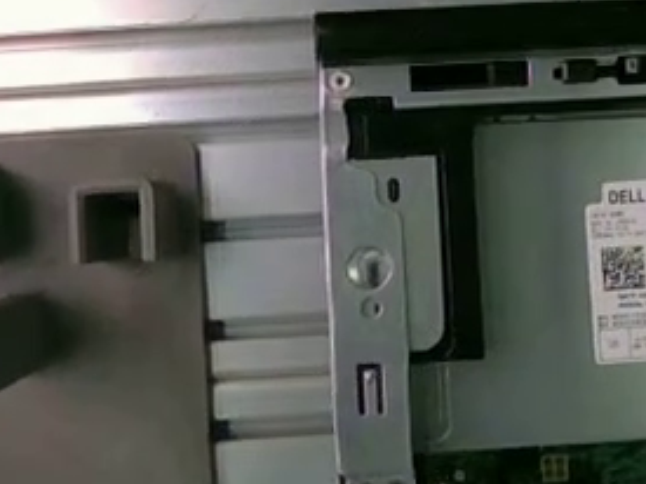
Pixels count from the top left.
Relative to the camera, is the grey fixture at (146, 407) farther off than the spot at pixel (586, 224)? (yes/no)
Yes
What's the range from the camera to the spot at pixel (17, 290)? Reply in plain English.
The spot at pixel (17, 290) appears at a camera distance of 37.4 cm.
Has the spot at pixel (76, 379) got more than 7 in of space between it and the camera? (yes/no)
Yes
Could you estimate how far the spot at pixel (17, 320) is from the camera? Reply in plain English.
The spot at pixel (17, 320) lies at roughly 34.7 cm from the camera.
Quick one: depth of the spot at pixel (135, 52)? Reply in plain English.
Relative to the camera, the spot at pixel (135, 52) sits at a depth of 37.5 cm.
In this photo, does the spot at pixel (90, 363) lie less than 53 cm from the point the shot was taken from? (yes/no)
Yes
